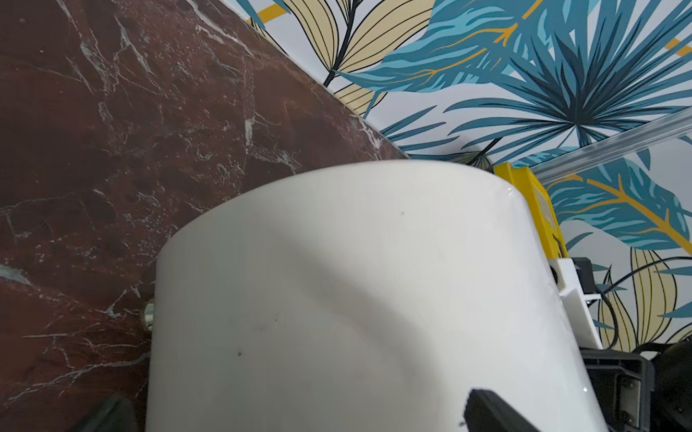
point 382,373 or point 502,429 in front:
point 502,429
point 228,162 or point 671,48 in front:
point 228,162
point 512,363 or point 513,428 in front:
point 513,428
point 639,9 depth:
559 mm
